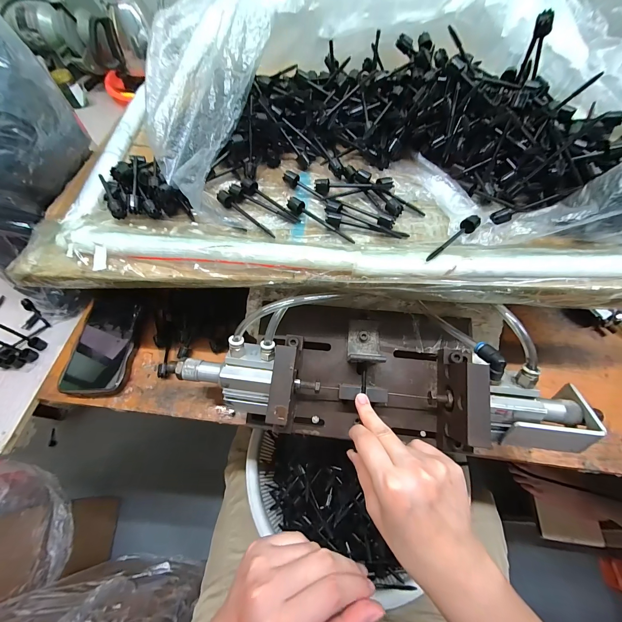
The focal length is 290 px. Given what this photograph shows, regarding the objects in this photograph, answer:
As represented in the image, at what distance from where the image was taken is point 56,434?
1.019m

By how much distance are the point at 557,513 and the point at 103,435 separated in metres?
1.465

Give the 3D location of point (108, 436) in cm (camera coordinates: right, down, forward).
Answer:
(-78.8, 48.6, 111.5)

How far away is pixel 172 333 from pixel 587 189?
0.470 metres

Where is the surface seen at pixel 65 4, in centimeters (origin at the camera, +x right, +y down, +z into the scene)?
(-52.8, -66.0, 61.7)

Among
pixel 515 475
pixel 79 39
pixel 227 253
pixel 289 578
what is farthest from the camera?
pixel 515 475

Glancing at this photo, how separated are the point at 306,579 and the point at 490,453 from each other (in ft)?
0.791

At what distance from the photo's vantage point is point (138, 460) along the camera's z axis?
115.2 centimetres

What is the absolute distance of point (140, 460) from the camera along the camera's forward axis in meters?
1.157

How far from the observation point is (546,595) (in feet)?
2.799

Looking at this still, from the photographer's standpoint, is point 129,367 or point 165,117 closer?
point 165,117

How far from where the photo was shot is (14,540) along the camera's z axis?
0.579 m

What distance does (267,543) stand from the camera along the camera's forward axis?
8.95 inches

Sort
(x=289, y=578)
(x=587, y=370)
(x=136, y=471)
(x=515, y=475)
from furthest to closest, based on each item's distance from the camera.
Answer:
(x=136, y=471)
(x=515, y=475)
(x=587, y=370)
(x=289, y=578)

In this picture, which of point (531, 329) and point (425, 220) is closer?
point (425, 220)

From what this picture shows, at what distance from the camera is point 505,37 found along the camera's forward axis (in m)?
0.303

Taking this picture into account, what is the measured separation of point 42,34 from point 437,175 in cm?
95.8

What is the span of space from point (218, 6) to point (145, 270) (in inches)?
11.83

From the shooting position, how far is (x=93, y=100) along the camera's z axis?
0.726 m

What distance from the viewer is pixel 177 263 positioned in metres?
0.281

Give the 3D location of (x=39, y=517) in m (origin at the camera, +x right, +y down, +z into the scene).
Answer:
(-0.598, 0.456, 0.633)

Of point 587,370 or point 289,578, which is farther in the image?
point 587,370

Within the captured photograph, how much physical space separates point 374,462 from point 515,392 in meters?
0.152
